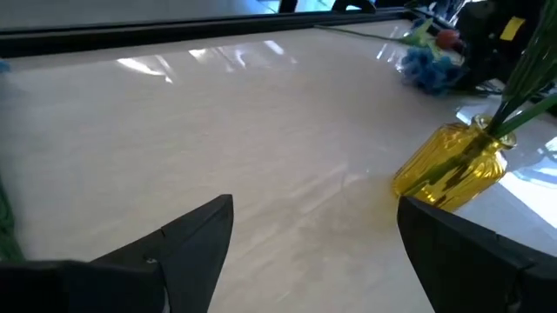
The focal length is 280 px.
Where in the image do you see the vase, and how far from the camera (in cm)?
(452,165), 23.7 cm

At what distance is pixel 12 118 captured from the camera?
227 millimetres

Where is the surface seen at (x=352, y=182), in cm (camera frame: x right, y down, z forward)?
(7.3, 2.2, 28.5)

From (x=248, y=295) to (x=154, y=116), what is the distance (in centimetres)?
18.4

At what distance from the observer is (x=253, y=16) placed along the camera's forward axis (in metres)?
0.435

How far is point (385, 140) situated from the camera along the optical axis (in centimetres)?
34.6

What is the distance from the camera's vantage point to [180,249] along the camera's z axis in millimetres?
69

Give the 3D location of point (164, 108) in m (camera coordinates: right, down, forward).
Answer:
(-0.117, -0.052, 0.280)

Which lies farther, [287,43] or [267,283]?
[287,43]

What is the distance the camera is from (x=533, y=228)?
315mm

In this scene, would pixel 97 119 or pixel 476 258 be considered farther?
pixel 97 119

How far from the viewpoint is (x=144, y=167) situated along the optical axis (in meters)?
0.231

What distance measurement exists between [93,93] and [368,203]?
28.5 cm

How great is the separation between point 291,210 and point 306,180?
0.130 ft

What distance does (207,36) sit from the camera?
386 mm

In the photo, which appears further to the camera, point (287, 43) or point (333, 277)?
point (287, 43)

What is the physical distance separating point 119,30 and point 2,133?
16.9cm

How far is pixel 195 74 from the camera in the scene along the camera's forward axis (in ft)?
1.079
